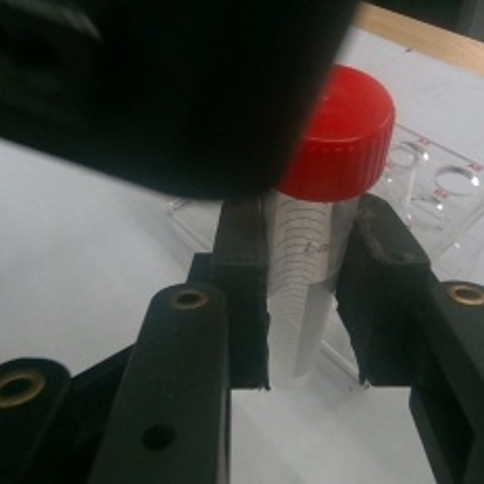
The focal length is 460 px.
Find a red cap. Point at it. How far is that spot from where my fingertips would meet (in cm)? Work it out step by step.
Where the fingertips would meet: at (304, 260), depth: about 11.2 cm
Red cap: at (339, 163), depth: about 5.8 cm
Ahead = object depth - fingertip depth = 5.8 - 11.2 = -5.4 cm
Right of the fingertips: about 0.0 cm
Down from the fingertips: about -1.5 cm
Total distance = sqrt(ahead^2 + right^2 + down^2) = sqrt((-5.4)^2 + 0.0^2 + (-1.5)^2) = 5.6 cm
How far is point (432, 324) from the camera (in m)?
0.070
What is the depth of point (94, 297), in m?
0.233
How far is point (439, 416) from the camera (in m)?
0.071
